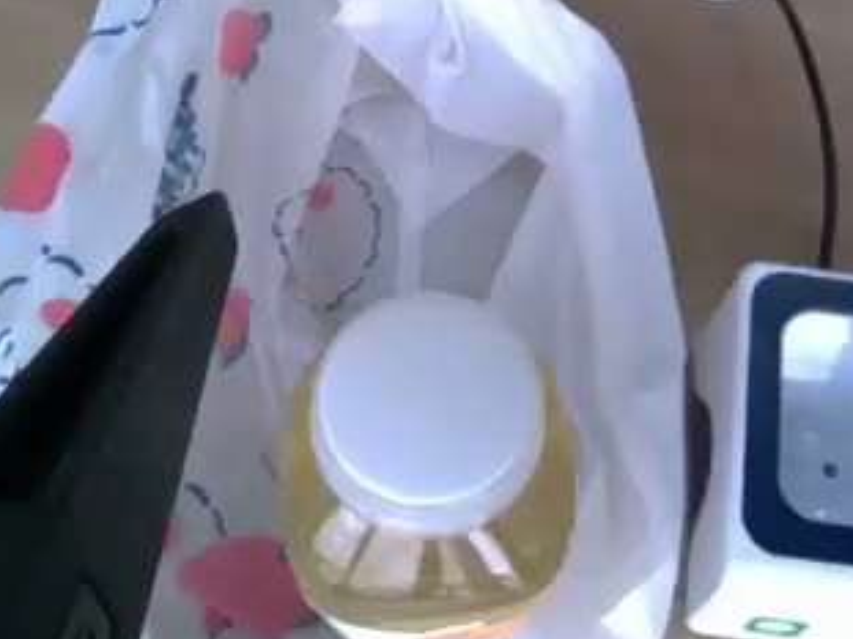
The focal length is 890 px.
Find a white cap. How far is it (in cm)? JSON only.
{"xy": [431, 379], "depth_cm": 15.2}
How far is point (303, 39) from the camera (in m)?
0.35
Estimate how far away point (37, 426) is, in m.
0.08
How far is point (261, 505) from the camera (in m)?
0.30
